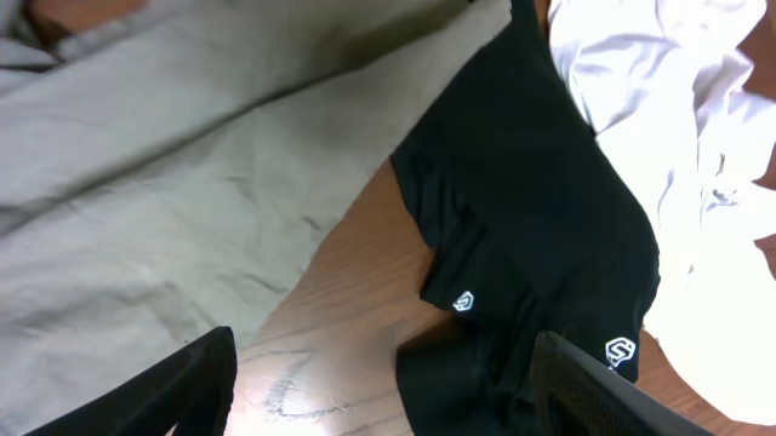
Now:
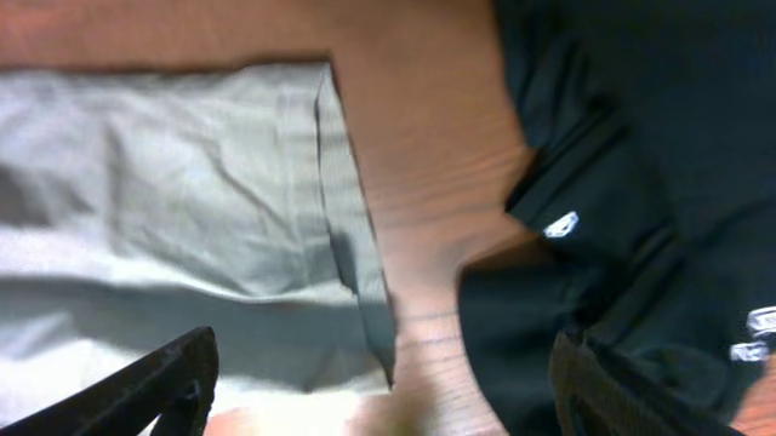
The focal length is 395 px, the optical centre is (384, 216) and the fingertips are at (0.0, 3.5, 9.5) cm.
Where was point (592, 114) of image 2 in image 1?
[464, 218]
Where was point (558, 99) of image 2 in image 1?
[441, 213]
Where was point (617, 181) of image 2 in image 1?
[490, 264]
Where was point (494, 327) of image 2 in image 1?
[429, 398]
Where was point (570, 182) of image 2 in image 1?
[461, 269]
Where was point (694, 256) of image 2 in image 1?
[551, 310]
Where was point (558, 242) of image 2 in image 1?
[463, 315]
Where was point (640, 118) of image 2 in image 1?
[489, 219]
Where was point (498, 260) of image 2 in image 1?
[424, 339]
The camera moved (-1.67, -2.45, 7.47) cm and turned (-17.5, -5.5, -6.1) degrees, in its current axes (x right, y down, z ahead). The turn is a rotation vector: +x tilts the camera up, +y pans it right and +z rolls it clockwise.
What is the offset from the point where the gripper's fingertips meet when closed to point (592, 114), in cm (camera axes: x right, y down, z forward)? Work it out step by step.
Match in image 1: (464, 218)
Lens distortion: small
With the camera's turn undone = (464, 218) rotated by (17.5, 5.5, 6.1) degrees = (515, 104)
Shift in x = 515 - 592 = -77 px
Pixels from centre = 515 - 384 = 131 px
Depth = (focal length * move right - pixels from centre * move ahead) / shift = (395 * (-1.67) - 131 * 7.47) / (-77) = (-659.65 - 978.57) / (-77) = -1638.22 / (-77) = 21.3 cm
Right of the camera = (x - centre x) * depth / focal length = (592 - 384) * 21.3 / 395 = 11.2 cm
Down from the camera = (y - centre y) * depth / focal length = (114 - 216) * 21.3 / 395 = -5.5 cm
Offset = (right, down, depth) - fingertips = (11.2, -5.5, 21.3) - (0.0, 3.5, 9.5) = (11.2, -9.0, 11.8) cm
If I closed now, would that point be between the fingertips? no
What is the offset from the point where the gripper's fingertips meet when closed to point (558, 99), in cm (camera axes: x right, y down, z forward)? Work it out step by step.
Match in image 1: (441, 213)
Lens distortion: small
With the camera's turn undone = (441, 213) rotated by (17.5, 5.5, 6.1) degrees = (491, 96)
Shift in x = 491 - 558 = -67 px
Pixels from centre = 491 - 384 = 107 px
Depth = (focal length * move right - pixels from centre * move ahead) / shift = (395 * (-1.67) - 107 * 7.47) / (-67) = (-659.65 - 799.29) / (-67) = -1458.94 / (-67) = 21.8 cm
Right of the camera = (x - centre x) * depth / focal length = (558 - 384) * 21.8 / 395 = 9.6 cm
Down from the camera = (y - centre y) * depth / focal length = (99 - 216) * 21.8 / 395 = -6.5 cm
Offset = (right, down, depth) - fingertips = (9.6, -6.5, 21.8) - (0.0, 3.5, 9.5) = (9.6, -10.0, 12.3) cm
If I closed now, would that point be between the fingertips? no
